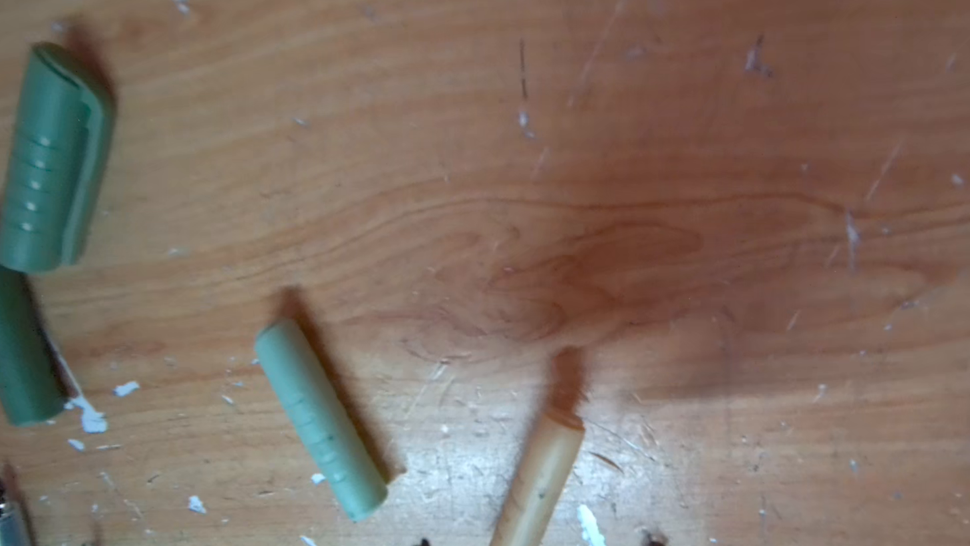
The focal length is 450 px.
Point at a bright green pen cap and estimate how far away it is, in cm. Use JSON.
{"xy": [66, 112], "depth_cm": 11.3}
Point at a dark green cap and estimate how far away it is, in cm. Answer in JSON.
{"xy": [16, 339], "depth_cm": 13.7}
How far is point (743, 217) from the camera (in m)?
0.105
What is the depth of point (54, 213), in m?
0.122
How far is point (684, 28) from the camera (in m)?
0.097
